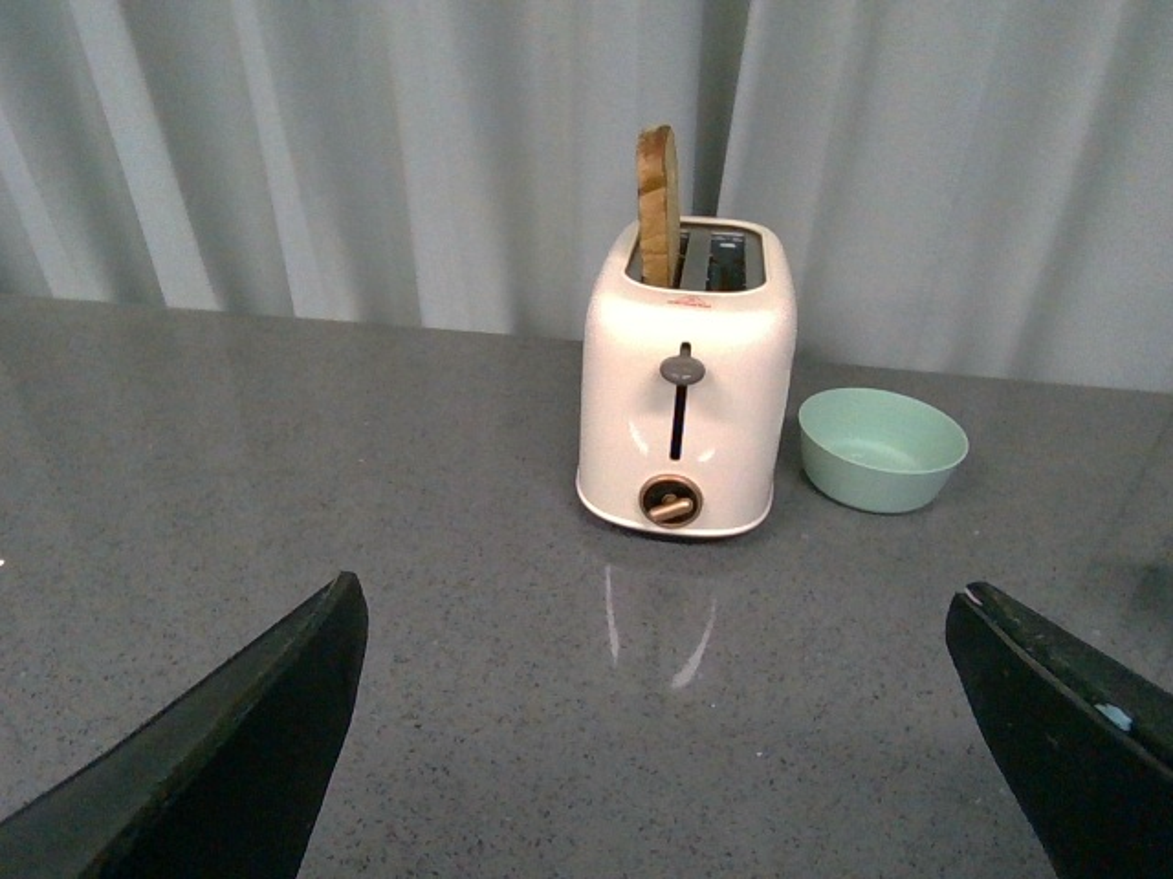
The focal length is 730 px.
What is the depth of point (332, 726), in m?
0.090
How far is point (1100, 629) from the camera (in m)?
0.426
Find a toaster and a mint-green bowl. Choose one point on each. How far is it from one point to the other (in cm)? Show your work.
Toaster: pixel (686, 361), depth ≈ 39.2 cm
Mint-green bowl: pixel (882, 449), depth ≈ 58.5 cm
Offset in the image plane ≈ 19.0 cm
Depth offset = 58.5 − 39.2 = 19.3 cm
Distance = √(offset in the image plane² + depth offset²) = √(19.0² + 19.3²) = 27.1 cm
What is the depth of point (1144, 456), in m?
0.590
